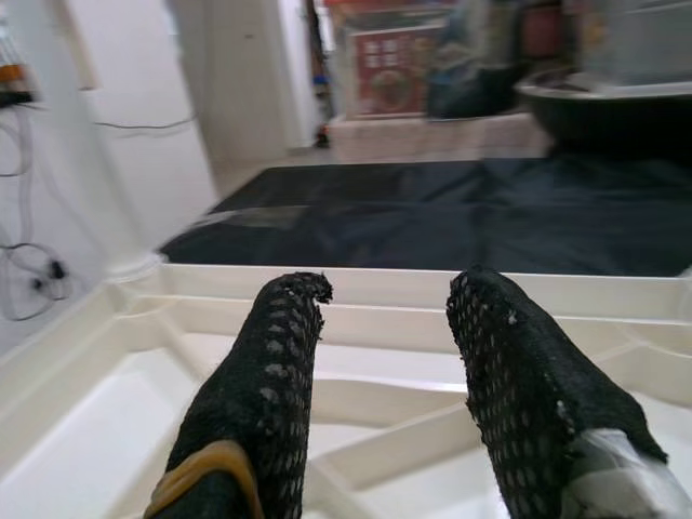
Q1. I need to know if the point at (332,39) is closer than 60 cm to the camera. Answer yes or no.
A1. no

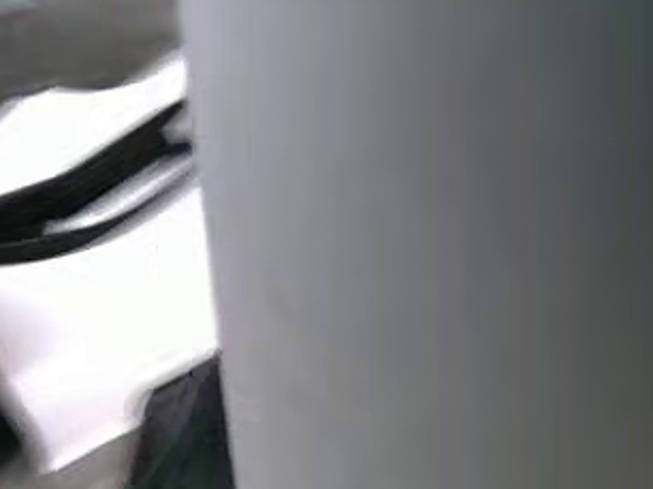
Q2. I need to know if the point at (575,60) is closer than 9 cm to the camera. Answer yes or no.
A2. yes

